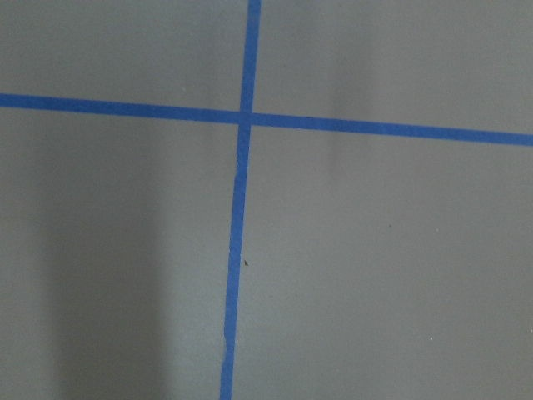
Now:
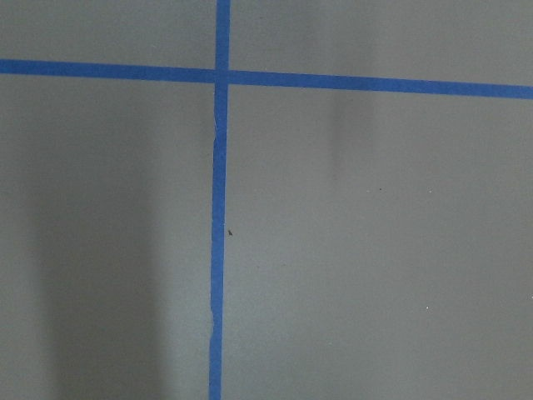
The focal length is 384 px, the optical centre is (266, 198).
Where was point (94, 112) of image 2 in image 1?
[125, 146]
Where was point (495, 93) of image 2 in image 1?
[501, 141]
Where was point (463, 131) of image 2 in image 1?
[469, 175]
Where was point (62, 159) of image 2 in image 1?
[92, 189]
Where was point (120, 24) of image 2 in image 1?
[153, 67]
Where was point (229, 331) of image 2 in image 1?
[240, 356]
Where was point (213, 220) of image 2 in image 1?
[230, 251]
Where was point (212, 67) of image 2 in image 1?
[237, 109]
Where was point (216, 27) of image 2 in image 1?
[241, 73]
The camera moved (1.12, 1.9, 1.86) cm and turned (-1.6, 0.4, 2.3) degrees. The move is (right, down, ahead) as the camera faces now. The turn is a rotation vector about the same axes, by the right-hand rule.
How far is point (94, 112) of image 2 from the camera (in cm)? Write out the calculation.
In image 1: (125, 146)
Lens distortion: small
Corrected for the turn = (125, 146) rotated by (1.6, -0.4, -2.3) degrees = (119, 141)
Disparity in y = 141 - 112 = 29 px
Pixels from centre = 141 - 198 = -57 px
Depth = (focal length * move down - pixels from centre * move ahead) / disparity = (384 * 1.9 - (-57) * 1.86) / 29 = (729.6 - (-106.02)) / 29 = 835.62 / 29 = 28.8 cm
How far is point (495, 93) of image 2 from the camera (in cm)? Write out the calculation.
In image 1: (501, 141)
Lens distortion: small
Corrected for the turn = (501, 141) rotated by (1.6, -0.4, -2.3) degrees = (496, 121)
Disparity in y = 121 - 93 = 28 px
Pixels from centre = 121 - 198 = -77 px
Depth = (focal length * move down - pixels from centre * move ahead) / disparity = (384 * 1.9 - (-77) * 1.86) / 28 = (729.6 - (-143.22)) / 28 = 872.82 / 28 = 31.2 cm
